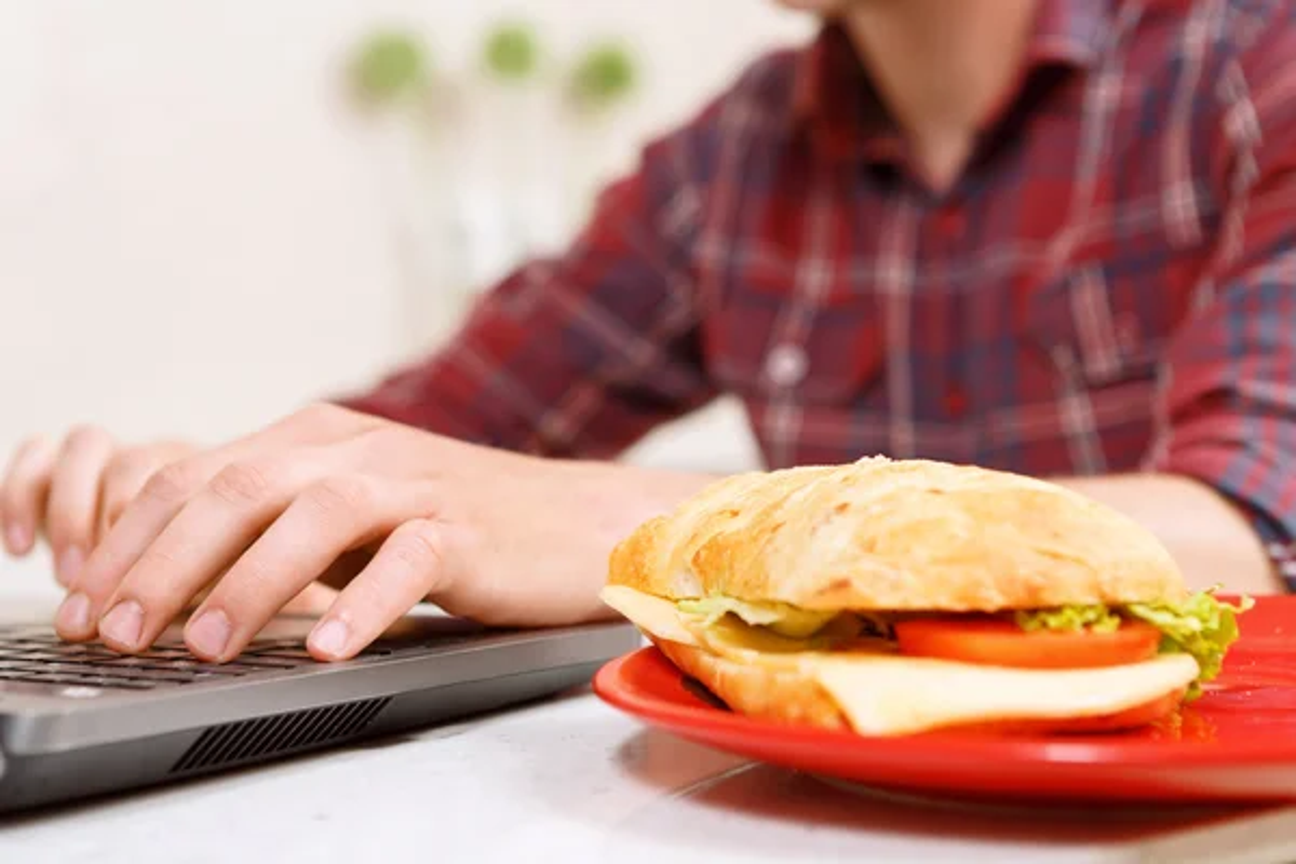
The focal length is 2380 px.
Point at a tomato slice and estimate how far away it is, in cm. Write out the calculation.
Location: (1024, 644)
Endpoints: (897, 638), (1154, 649)
Apparent span = √((1154 − 897)² + (649 − 638)²) = 257 px
Real span ≈ 6.3 cm
Depth = focal length × real span ÷ apparent span = 2380 × 6.3 ÷ 257 = 58.3 cm
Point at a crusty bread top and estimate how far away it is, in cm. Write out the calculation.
Location: (895, 543)
Endpoints: (627, 538), (1167, 551)
Apparent span = √((1167 − 627)² + (551 − 538)²) = 540 px
Real span ≈ 13.7 cm
Depth = focal length × real span ÷ apparent span = 2380 × 13.7 ÷ 540 = 60.4 cm
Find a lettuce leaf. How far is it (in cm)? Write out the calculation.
Location: (1169, 618)
Endpoints: (1018, 614), (1236, 633)
Apparent span = √((1236 − 1018)² + (633 − 614)²) = 219 px
Real span ≈ 5.7 cm
Depth = focal length × real span ÷ apparent span = 2380 × 5.7 ÷ 219 = 61.9 cm
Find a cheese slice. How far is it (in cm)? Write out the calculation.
Location: (914, 681)
Endpoints: (603, 599), (1186, 685)
Apparent span = √((1186 − 603)² + (685 − 599)²) = 589 px
Real span ≈ 14.3 cm
Depth = focal length × real span ÷ apparent span = 2380 × 14.3 ÷ 589 = 57.8 cm
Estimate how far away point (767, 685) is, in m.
0.602
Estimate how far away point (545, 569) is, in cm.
80.5
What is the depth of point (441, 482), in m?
0.797
